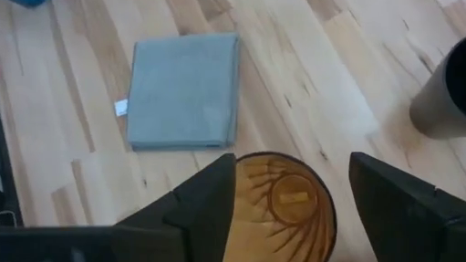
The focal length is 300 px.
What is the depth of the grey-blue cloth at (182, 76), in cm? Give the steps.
Actual size ≈ 15.1 cm
Endpoints: (182, 36), (182, 149)
Size in pixels = 149 - 36 = 113 px
Distance = focal length * actual size / size in pixels = 300 * 15.1 / 113 = 40.1 cm
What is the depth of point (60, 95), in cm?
44.8
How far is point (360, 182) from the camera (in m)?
0.095
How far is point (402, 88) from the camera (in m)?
0.342
